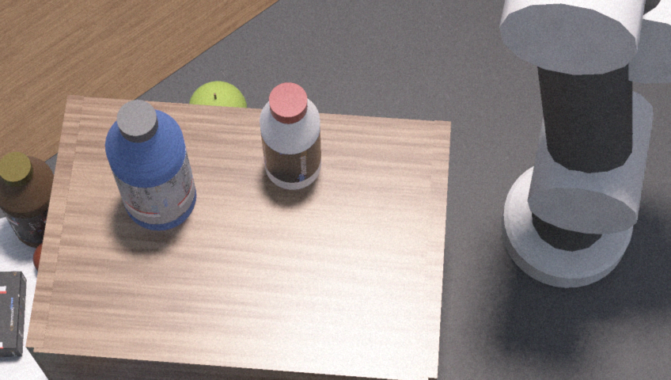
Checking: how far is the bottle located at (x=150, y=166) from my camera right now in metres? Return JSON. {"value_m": 1.13}
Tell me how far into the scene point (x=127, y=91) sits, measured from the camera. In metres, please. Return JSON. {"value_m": 2.54}
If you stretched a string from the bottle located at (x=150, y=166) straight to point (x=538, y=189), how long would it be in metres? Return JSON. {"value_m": 0.35}
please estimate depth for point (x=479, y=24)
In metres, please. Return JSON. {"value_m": 1.56}
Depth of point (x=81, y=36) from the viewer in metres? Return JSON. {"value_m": 2.58}
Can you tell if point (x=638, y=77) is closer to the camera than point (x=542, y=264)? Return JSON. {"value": true}
